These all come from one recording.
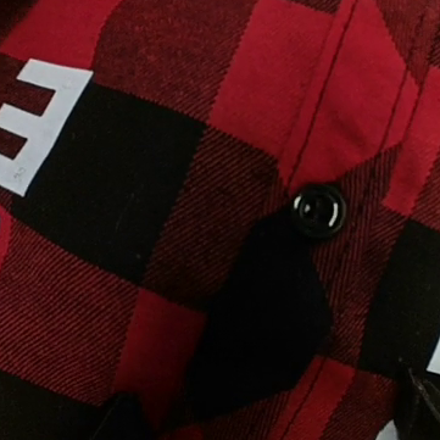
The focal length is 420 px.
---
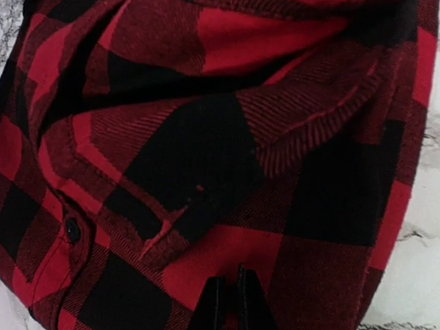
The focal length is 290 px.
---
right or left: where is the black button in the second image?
Left
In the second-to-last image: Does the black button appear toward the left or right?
Right
